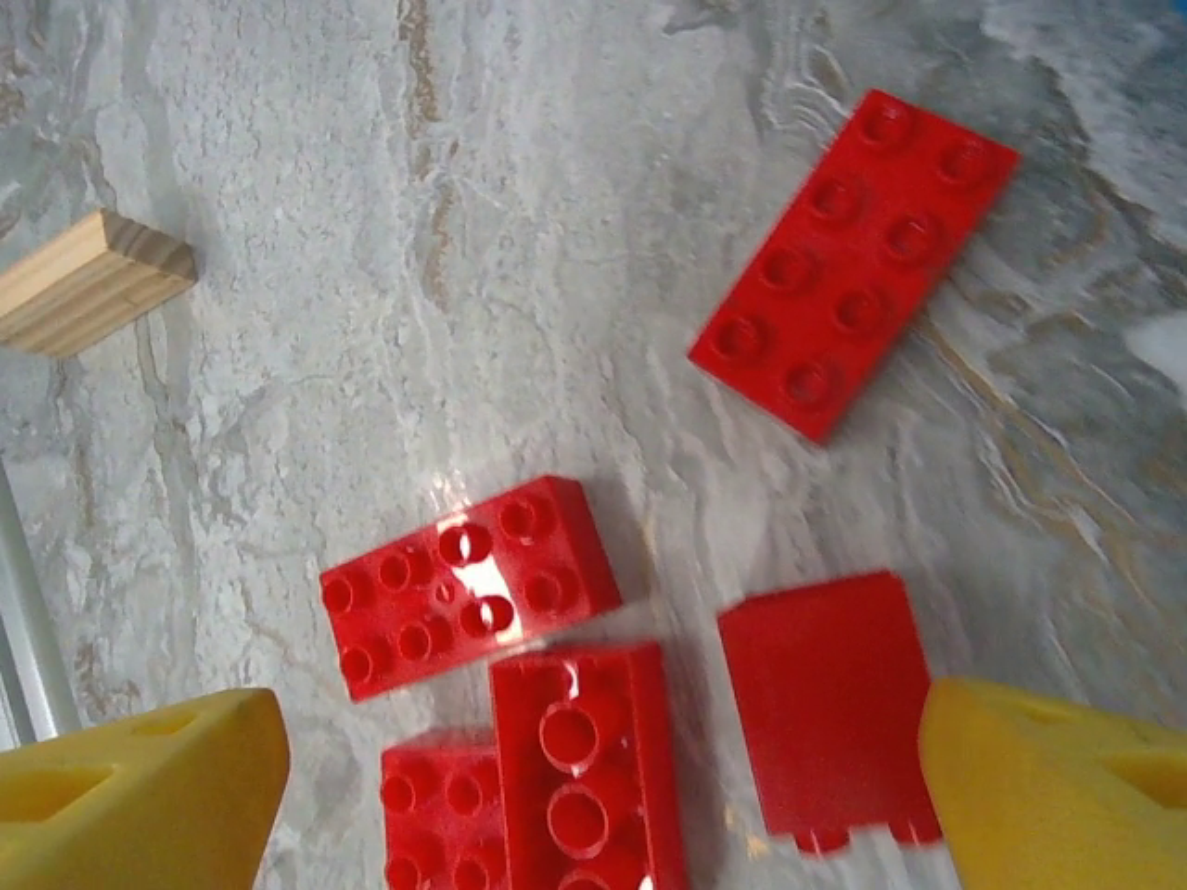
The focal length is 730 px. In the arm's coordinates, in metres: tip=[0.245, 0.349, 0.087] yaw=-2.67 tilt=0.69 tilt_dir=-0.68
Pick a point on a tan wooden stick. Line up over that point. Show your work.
Tan wooden stick: pixel (84, 279)
Where the gripper would land: (704, 660)
Gap right in the image: about -0.167 m
Gap up in the image: about 0.103 m
Image right, in the arm's axes = (cos(yaw), sin(yaw)) = (cos(-2.67), sin(-2.67)) = (-0.891, -0.454)
Image up, in the arm's axes = (-sin(yaw), cos(yaw)) = (0.454, -0.891)
Move = gap right * image right + gap up * image up = -0.167 * (-0.891, -0.454) + 0.103 * (0.454, -0.891) = (0.196, -0.016) m
Goal = tip + move = (0.245, 0.349) + (0.196, -0.016) = (0.441, 0.333) m
Distance to move = sqrt(0.196^2 + (-0.016)^2) = 0.197 m
Already lined up (within 0.02 m)? 0.197 >= 0.02, so no
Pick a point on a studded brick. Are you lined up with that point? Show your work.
Studded brick: pixel (468, 584)
Where the gripper would land: (704, 660)
Gap right in the image: about -0.047 m
Gap up in the image: about 0.017 m
Image right, in the arm's axes = (cos(yaw), sin(yaw)) = (cos(-2.67), sin(-2.67)) = (-0.891, -0.454)
Image up, in the arm's axes = (-sin(yaw), cos(yaw)) = (0.454, -0.891)
Move = gap right * image right + gap up * image up = -0.047 * (-0.891, -0.454) + 0.017 * (0.454, -0.891) = (0.050, 0.006) m
Goal = tip + move = (0.245, 0.349) + (0.050, 0.006) = (0.295, 0.355) m
Distance to move = sqrt(0.050^2 + 0.006^2) = 0.050 m
Lined up (within 0.02 m)? 0.050 >= 0.02, so no
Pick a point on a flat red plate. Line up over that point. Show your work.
Flat red plate: pixel (854, 260)
Where the gripper would land: (704, 660)
Gap right in the image: about 0.037 m
Gap up in the image: about 0.077 m
Image right, in the arm's axes = (cos(yaw), sin(yaw)) = (cos(-2.67), sin(-2.67)) = (-0.891, -0.454)
Image up, in the arm's axes = (-sin(yaw), cos(yaw)) = (0.454, -0.891)
Move = gap right * image right + gap up * image up = 0.037 * (-0.891, -0.454) + 0.077 * (0.454, -0.891) = (0.002, -0.085) m
Goal = tip + move = (0.245, 0.349) + (0.002, -0.085) = (0.247, 0.264) m
Distance to move = sqrt(0.002^2 + (-0.085)^2) = 0.085 m
Already lined up (within 0.02 m)? 0.085 >= 0.02, so no
